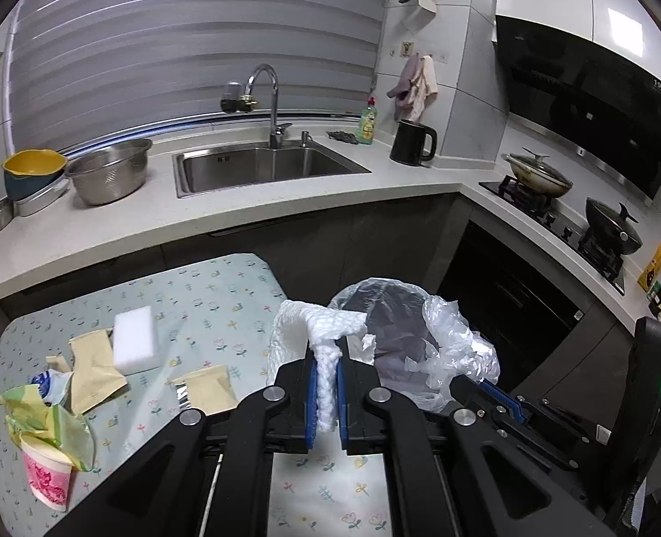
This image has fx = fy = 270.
- How far away does the spot at x=108, y=162 sit from the point where this was shot? Tell me briefly.
- Close to 54.1 centimetres.
- Guess how far the spot at x=181, y=367 is from the lens. Tell me briefly.
- Roughly 31.9 centimetres from the viewpoint.
- Determine whether the spot at x=295, y=368 is positioned farther from the camera than the spot at x=118, y=406. Return a boolean.
- false
- From the camera's viewpoint, is the spot at x=450, y=222 closer in than the spot at x=442, y=419? Return a boolean.
- false
- Is the spot at x=384, y=273 in excess of 300 centimetres from the lens? Return a boolean.
- false
